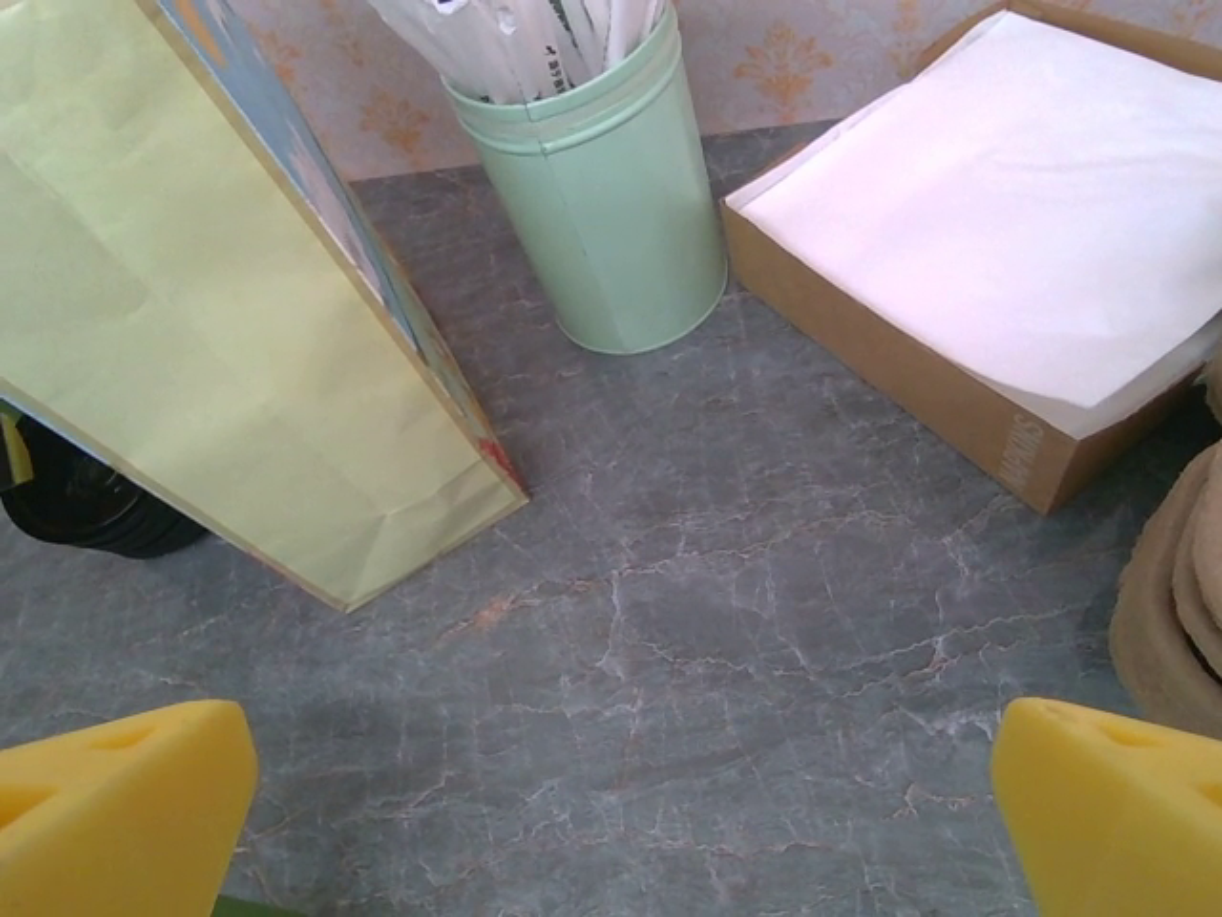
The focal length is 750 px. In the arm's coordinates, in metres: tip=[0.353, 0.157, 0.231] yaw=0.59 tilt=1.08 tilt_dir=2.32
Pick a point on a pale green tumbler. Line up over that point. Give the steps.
Pale green tumbler: at (596, 170)
Where the gripper would land: (793, 880)
Offset right in the image ≈ -0.037 m
Offset up in the image ≈ 0.255 m
Image right, in the arm's axes = (cos(yaw), sin(yaw)) = (cos(0.59), sin(0.59)) = (0.831, 0.556)
Image up, in the arm's axes = (-sin(yaw), cos(yaw)) = (-0.556, 0.831)
Move = offset right · image right + offset up · image up = -0.037 · (0.831, 0.556) + 0.255 · (-0.556, 0.831) = (-0.173, 0.191) m
New position = tip + move = (0.353, 0.157) + (-0.173, 0.191) = (0.180, 0.348) m
Length of the move = √((-0.173)² + 0.191²) = 0.258 m
Already lined up (within 0.02 m)? 0.258 ≥ 0.02, so no
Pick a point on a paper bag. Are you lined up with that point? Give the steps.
Paper bag: at (214, 325)
Where the gripper would land: (793, 880)
Offset right in the image ≈ -0.148 m
Offset up in the image ≈ 0.145 m
Image right, in the arm's axes = (cos(yaw), sin(yaw)) = (cos(0.59), sin(0.59)) = (0.831, 0.556)
Image up, in the arm's axes = (-sin(yaw), cos(yaw)) = (-0.556, 0.831)
Move = offset right · image right + offset up · image up = -0.148 · (0.831, 0.556) + 0.145 · (-0.556, 0.831) = (-0.204, 0.038) m
New position = tip + move = (0.353, 0.157) + (-0.204, 0.038) = (0.149, 0.195) m
Length of the move = √((-0.204)² + 0.038²) = 0.208 m
Lined up (within 0.02 m)? 0.208 ≥ 0.02, so no
